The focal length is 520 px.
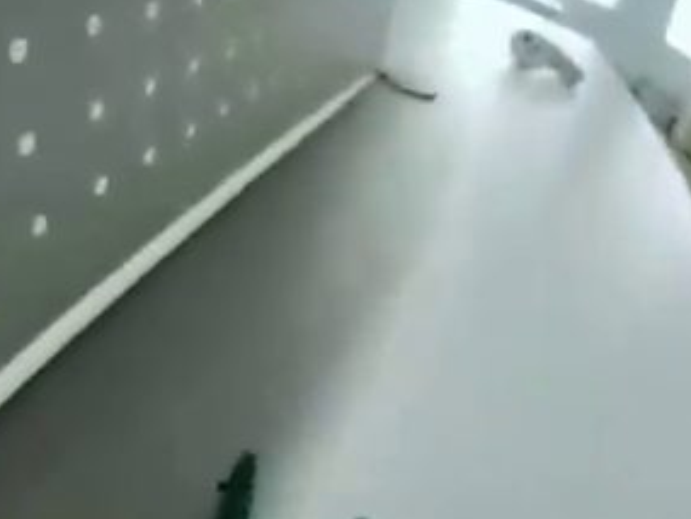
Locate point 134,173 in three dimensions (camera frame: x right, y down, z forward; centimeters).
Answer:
(-6.9, -3.0, 16.0)

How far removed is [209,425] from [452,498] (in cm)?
8.1

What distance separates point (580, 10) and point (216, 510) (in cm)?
544.4

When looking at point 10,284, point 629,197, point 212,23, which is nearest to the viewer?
point 10,284

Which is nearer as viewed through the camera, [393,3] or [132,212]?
[132,212]

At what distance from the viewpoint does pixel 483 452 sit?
16.8 cm

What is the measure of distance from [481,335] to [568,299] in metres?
0.075

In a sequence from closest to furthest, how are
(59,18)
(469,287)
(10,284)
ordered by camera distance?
(59,18)
(10,284)
(469,287)

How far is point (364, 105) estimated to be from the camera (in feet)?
1.245

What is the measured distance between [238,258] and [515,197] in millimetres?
201

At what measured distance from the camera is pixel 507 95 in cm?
52.9

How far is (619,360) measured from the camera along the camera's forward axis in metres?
0.232

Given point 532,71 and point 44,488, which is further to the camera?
point 532,71

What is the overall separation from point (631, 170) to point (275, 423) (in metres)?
0.482

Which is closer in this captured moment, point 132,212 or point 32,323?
point 32,323

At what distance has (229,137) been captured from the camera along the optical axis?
0.714ft

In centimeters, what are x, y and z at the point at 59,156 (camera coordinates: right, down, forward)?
(-7.4, -2.9, 12.0)

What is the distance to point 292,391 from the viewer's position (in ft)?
0.543

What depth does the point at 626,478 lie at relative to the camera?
0.176 m

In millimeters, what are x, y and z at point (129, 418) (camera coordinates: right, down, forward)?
(-64, 48, 140)

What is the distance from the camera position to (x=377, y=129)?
1.149 feet

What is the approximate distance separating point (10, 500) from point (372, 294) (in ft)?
0.508

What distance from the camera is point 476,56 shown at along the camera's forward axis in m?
0.647
